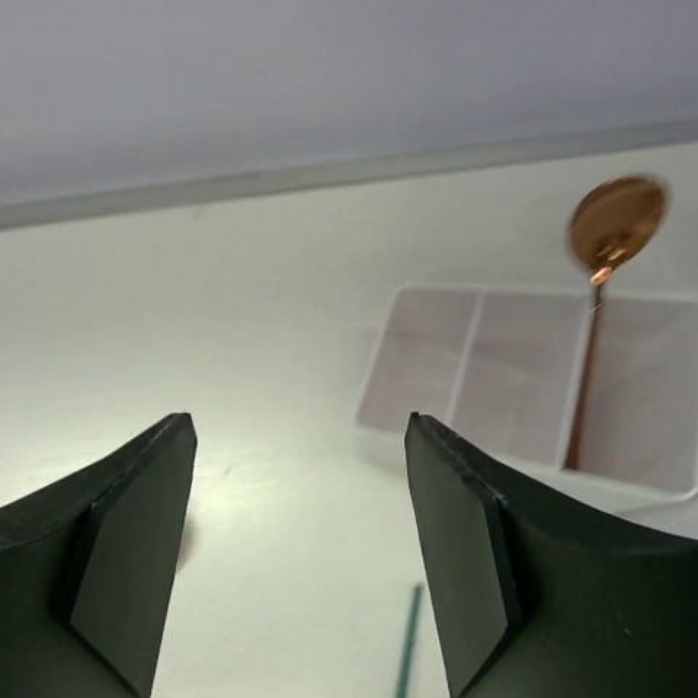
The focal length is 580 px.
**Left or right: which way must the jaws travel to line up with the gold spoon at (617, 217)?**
Right

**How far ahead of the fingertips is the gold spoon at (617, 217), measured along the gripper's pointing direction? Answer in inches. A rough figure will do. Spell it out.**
Four inches

